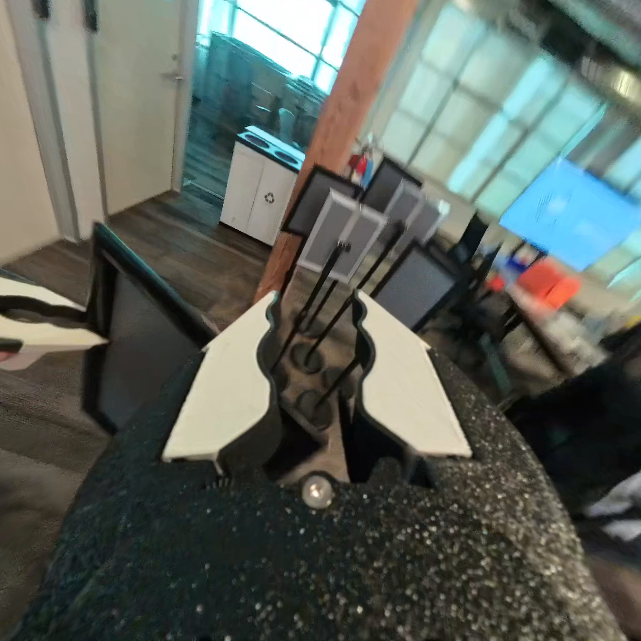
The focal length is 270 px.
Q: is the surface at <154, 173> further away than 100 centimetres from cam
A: yes
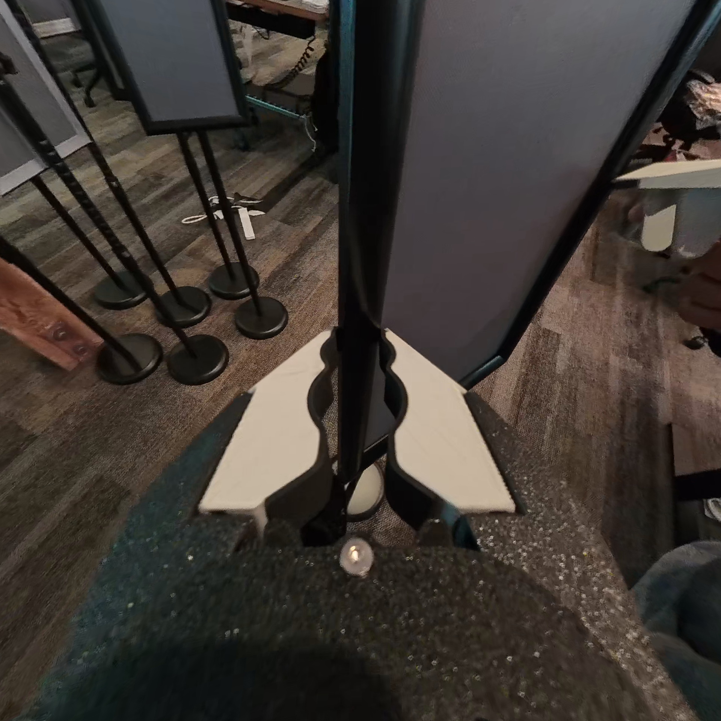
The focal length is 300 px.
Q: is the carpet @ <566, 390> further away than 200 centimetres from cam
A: no
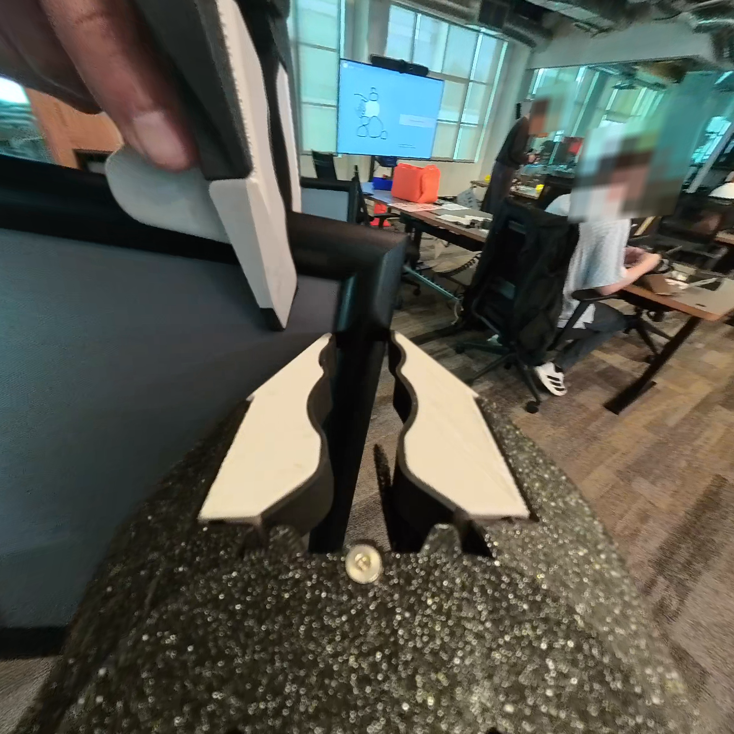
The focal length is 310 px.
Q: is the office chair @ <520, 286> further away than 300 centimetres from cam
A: no
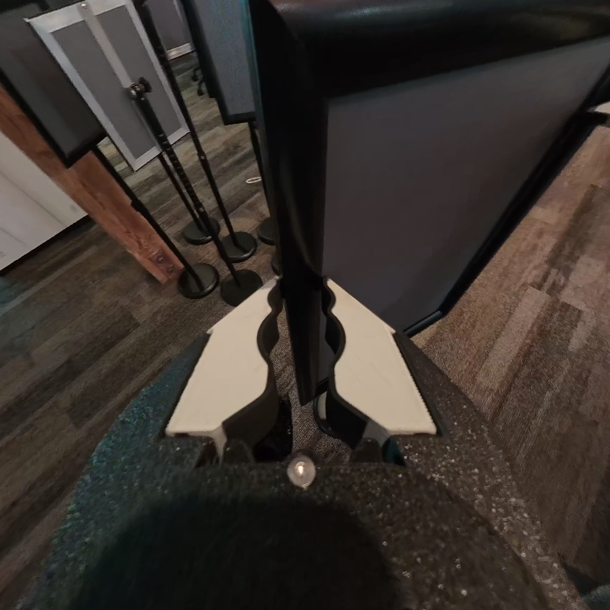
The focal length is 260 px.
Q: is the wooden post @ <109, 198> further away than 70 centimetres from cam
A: yes
